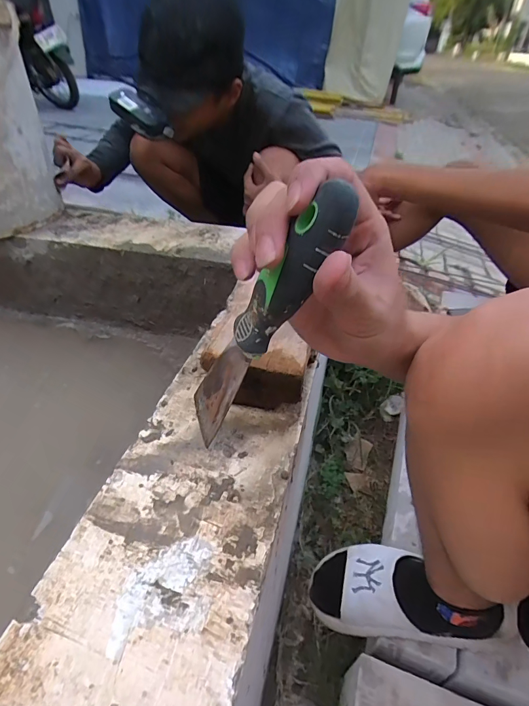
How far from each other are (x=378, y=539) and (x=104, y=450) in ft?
1.929

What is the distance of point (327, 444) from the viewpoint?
3.144 ft

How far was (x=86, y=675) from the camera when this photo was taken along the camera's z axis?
0.734ft

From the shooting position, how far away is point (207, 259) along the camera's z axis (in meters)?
0.671

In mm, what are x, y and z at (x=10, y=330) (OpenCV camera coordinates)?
(-583, -52, 860)

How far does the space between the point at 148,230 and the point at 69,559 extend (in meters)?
0.650

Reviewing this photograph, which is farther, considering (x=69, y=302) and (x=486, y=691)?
(x=69, y=302)

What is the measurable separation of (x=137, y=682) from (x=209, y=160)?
1.022 meters

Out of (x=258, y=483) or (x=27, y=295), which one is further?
(x=27, y=295)

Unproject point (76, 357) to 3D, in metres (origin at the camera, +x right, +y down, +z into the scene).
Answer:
(-0.395, 0.009, 0.789)

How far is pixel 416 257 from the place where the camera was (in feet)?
5.878

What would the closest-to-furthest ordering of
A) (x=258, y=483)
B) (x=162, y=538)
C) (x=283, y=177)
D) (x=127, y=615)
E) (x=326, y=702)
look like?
(x=127, y=615)
(x=162, y=538)
(x=258, y=483)
(x=326, y=702)
(x=283, y=177)

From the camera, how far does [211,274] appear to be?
0.687 metres

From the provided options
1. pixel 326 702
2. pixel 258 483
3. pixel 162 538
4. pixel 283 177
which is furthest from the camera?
pixel 283 177

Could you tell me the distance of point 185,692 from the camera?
0.219 metres

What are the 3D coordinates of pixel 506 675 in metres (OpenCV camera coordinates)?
(0.312, 0.415, 0.482)

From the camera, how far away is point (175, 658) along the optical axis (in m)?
0.231

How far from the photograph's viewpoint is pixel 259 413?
384mm

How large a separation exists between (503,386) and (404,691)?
0.492m

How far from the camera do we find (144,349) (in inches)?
32.07

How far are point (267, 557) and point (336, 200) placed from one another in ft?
0.812

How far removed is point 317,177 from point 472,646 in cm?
61.8

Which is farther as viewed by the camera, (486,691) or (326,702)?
(326,702)
